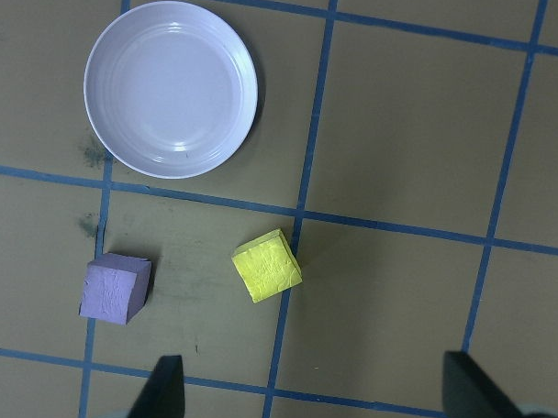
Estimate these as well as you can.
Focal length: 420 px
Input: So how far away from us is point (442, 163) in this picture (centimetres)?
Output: 51.7 cm
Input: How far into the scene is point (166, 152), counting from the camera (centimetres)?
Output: 51.2 cm
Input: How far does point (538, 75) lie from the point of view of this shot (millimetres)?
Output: 505 mm
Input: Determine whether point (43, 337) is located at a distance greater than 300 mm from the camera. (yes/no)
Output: Yes
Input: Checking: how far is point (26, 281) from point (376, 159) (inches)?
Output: 18.3 in
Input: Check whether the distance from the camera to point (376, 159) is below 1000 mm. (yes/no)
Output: Yes
